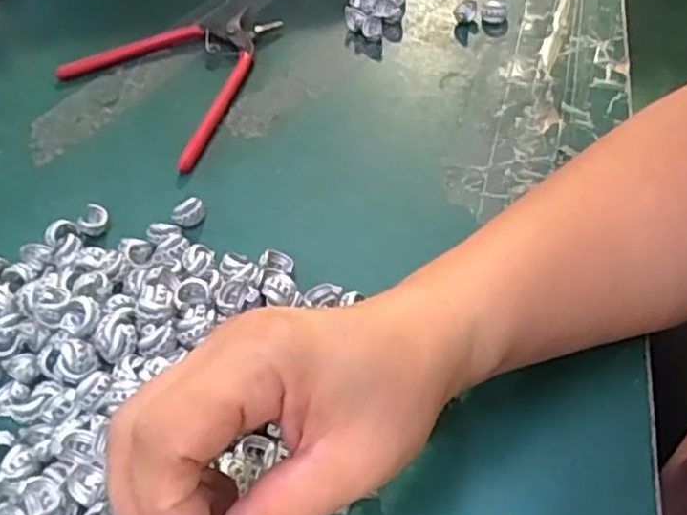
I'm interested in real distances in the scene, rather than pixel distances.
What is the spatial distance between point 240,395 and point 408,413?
5.5cm

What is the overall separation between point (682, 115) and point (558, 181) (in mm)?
66

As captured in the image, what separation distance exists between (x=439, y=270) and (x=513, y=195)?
123mm

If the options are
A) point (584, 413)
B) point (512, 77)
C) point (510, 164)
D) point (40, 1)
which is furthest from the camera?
point (40, 1)

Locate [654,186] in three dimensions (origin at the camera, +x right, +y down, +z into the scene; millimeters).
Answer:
(129, -29, 277)

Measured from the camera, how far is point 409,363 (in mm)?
217

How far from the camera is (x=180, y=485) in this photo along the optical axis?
0.190m

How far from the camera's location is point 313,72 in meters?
0.442

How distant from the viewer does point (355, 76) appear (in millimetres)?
436

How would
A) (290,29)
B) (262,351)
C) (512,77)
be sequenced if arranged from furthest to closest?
(290,29) > (512,77) > (262,351)

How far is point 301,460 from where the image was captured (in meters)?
0.209

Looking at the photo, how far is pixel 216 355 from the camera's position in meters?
0.199

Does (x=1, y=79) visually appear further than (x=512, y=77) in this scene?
Yes

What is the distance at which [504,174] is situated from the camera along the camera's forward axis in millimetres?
374

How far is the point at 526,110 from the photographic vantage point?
0.400m

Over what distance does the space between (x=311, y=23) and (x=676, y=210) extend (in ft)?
0.959

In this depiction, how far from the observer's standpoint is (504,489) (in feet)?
0.912

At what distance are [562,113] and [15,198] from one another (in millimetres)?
324

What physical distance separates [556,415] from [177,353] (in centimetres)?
16.8

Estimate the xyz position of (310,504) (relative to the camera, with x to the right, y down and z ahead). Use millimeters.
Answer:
(-10, 74, 208)

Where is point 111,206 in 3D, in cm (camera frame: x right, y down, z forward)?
(-13.0, -2.9, 39.2)

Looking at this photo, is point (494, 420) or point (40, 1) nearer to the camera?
point (494, 420)

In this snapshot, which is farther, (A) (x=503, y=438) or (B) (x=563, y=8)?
(B) (x=563, y=8)
